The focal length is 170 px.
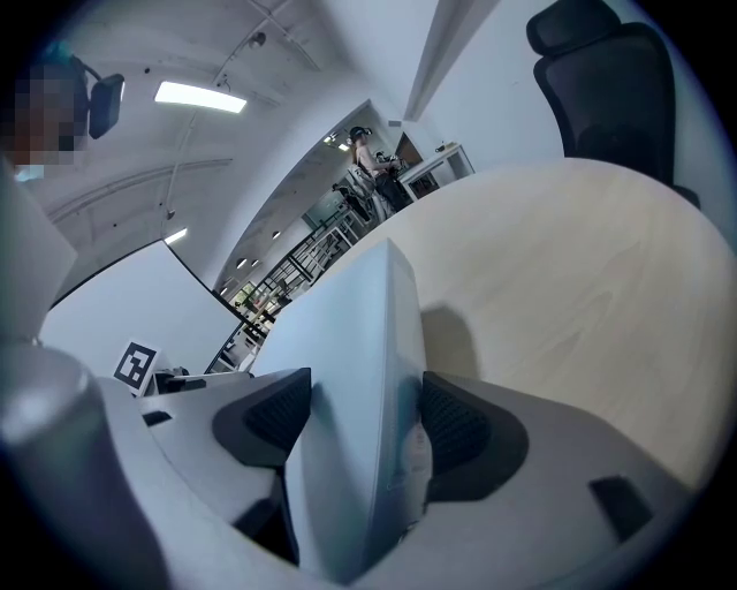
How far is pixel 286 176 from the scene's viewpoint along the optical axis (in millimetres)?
2911

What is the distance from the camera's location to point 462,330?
0.169m

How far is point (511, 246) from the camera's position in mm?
193

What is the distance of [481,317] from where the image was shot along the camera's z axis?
16.3 cm

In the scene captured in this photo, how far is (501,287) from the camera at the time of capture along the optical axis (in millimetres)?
168

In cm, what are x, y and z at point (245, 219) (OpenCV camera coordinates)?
(-270.0, -160.4, 347.0)

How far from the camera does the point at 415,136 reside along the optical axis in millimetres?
2185

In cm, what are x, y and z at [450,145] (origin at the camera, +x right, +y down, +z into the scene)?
(104.6, -167.4, 157.1)

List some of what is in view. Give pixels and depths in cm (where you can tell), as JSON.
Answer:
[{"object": "table", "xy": [576, 300]}, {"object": "folder", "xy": [351, 334], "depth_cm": 11.3}]

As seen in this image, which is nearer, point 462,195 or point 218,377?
point 218,377

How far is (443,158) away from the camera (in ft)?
5.139

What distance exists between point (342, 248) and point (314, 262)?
0.901m

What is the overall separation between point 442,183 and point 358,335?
363.6cm

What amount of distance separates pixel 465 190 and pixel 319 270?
456.2 centimetres

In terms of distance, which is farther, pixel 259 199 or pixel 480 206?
pixel 259 199

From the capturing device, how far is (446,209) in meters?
0.425

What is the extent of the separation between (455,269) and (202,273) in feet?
23.682

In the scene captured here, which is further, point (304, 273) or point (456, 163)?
point (304, 273)
